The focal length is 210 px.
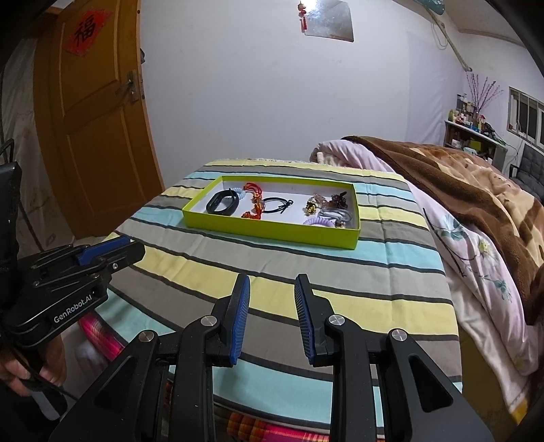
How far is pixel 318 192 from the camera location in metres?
0.396

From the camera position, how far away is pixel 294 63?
1070 millimetres

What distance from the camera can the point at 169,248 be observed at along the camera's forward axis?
0.985ft

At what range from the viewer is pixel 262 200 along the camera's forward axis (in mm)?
390

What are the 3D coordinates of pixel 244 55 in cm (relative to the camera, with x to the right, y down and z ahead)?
(-16.6, -111.7, 100.2)

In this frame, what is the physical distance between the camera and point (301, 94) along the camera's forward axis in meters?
1.210

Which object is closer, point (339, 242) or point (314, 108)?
point (339, 242)

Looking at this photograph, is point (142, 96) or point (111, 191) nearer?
point (142, 96)

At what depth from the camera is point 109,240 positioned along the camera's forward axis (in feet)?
0.517

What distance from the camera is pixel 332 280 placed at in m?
0.236

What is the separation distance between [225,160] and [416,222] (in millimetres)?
552

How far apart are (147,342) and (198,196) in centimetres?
33.6

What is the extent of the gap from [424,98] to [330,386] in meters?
2.243

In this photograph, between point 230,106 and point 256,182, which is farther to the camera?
point 230,106

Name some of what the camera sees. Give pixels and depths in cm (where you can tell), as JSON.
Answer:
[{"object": "orange door", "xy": [95, 119]}, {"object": "lilac coil tie", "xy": [316, 222]}, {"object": "black hair tie", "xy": [275, 206]}, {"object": "shallow lime-green box", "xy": [272, 233], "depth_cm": 29.5}, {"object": "black wristband", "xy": [221, 206]}]

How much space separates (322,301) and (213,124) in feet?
4.717

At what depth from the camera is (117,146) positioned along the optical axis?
2.905ft

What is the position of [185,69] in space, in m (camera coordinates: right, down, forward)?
(-0.552, -1.043, 0.987)
